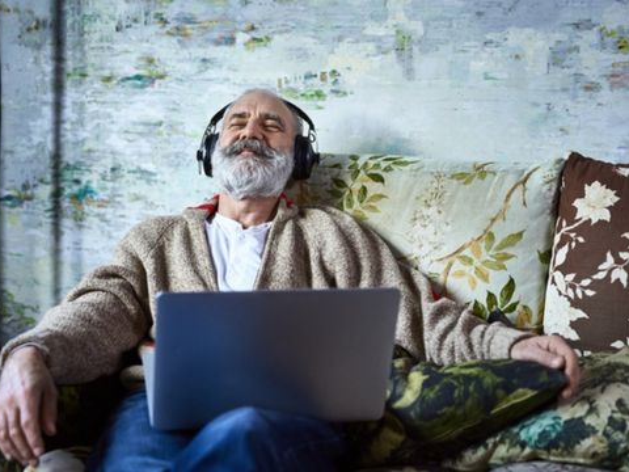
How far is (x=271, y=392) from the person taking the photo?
1037 millimetres

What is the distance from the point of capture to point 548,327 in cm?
157

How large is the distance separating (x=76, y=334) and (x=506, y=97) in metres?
1.21

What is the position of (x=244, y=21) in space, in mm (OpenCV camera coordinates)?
(-201, -615, 2162)

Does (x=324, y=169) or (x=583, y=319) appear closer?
(x=583, y=319)

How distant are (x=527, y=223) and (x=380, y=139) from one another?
56cm

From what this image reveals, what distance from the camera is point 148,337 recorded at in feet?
5.21

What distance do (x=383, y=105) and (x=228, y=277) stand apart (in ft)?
2.28

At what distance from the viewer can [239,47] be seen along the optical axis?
2174 millimetres

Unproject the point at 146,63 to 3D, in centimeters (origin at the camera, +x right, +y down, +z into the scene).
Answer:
(-51, -52, 227)

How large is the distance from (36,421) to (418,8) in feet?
4.61

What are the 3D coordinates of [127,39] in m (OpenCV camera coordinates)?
(-0.56, -0.59, 2.29)

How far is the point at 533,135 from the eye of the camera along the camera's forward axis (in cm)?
192

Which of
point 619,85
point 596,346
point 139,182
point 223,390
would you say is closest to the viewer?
point 223,390

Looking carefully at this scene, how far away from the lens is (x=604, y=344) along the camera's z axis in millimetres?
1481

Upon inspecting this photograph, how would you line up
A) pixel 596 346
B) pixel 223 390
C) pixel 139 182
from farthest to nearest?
pixel 139 182 → pixel 596 346 → pixel 223 390

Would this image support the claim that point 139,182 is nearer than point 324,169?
No

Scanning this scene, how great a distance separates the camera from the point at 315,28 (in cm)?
209

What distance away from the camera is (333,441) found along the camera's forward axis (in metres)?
1.10

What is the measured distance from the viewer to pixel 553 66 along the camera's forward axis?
1875mm

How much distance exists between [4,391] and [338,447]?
509mm

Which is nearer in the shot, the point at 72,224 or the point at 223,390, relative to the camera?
the point at 223,390

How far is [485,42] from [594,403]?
42.3 inches
